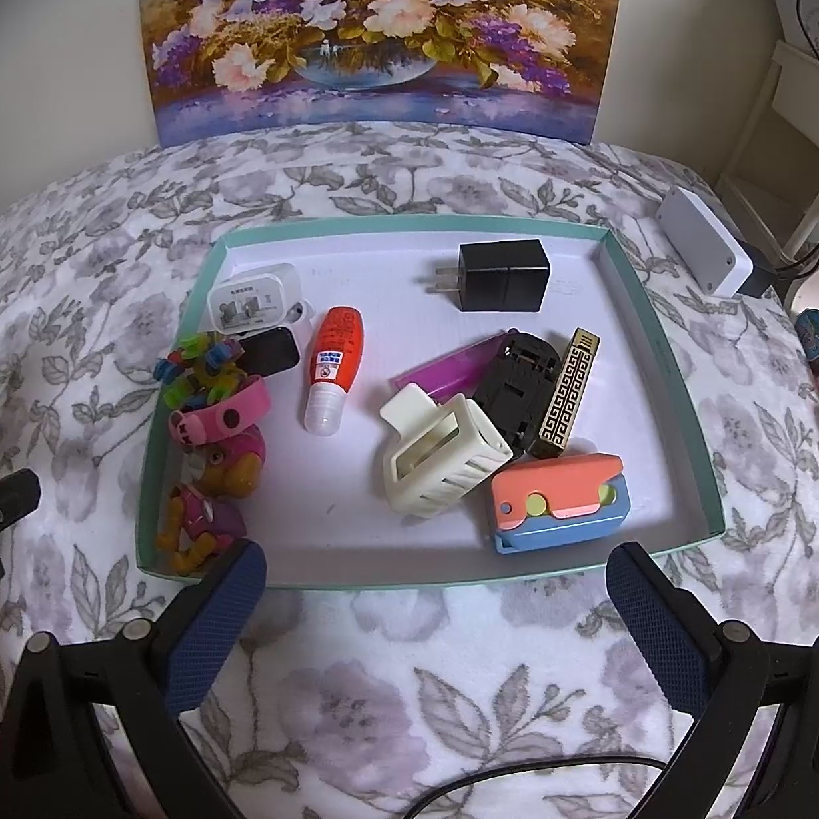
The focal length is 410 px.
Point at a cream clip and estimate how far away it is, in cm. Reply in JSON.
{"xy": [442, 463], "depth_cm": 16.2}
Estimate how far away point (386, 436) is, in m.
0.210
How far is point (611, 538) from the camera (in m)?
0.192
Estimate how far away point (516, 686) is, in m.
0.159
